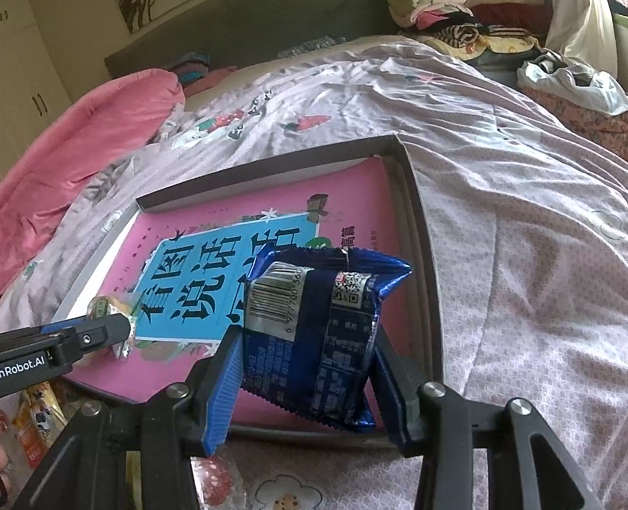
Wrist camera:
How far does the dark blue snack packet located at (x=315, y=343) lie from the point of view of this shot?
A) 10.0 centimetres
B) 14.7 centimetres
A
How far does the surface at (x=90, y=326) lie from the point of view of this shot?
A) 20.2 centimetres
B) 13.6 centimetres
B
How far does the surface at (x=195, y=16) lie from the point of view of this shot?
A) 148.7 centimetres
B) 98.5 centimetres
A
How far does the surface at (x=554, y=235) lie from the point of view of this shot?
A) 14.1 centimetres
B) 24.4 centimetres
A
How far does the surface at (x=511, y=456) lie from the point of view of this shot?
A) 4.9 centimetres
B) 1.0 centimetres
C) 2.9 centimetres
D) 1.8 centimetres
A
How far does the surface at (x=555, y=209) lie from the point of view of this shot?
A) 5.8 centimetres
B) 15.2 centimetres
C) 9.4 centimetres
B
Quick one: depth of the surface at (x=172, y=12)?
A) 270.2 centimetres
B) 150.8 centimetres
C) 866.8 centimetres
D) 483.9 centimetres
B
